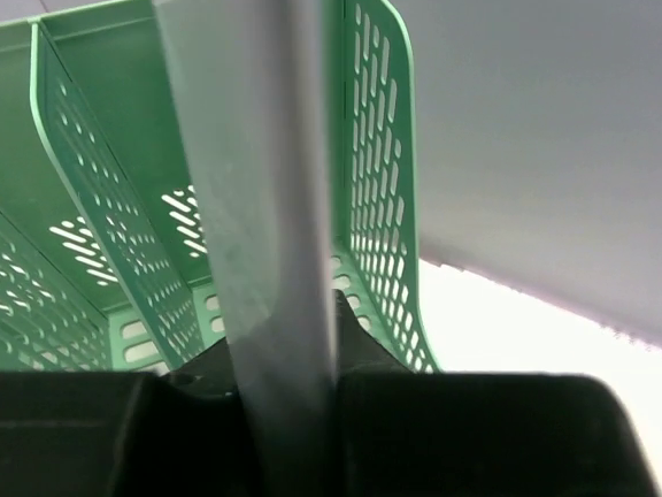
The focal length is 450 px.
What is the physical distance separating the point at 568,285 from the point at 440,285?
0.115 metres

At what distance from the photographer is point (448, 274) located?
1.478ft

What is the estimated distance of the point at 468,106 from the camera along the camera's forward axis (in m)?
0.327

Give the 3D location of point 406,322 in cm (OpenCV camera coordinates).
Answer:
(5.3, 5.2, 31.6)

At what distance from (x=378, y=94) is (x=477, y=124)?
121mm

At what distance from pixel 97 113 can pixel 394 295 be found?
0.224m

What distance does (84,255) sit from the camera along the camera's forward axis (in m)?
0.347

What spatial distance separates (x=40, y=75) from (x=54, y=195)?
0.121m

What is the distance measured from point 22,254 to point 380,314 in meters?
0.270

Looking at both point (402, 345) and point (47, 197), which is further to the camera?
point (402, 345)

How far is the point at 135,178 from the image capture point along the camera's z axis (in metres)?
0.307

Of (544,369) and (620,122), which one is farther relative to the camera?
(544,369)

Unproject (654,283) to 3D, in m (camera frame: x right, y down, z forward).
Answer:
(0.263, 0.029, 0.365)

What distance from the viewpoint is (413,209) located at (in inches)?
9.89

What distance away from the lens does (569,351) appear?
0.396 metres

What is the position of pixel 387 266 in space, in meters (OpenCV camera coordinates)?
(0.041, 0.013, 0.325)

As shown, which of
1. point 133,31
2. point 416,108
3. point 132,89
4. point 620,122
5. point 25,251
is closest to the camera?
point 133,31

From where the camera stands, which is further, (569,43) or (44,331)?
(44,331)

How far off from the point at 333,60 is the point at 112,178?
15.1cm

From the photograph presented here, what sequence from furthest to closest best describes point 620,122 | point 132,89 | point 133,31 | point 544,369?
point 544,369
point 620,122
point 132,89
point 133,31

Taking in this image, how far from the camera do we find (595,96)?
0.277m

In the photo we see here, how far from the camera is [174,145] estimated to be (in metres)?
0.299

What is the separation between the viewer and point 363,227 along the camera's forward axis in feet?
1.178
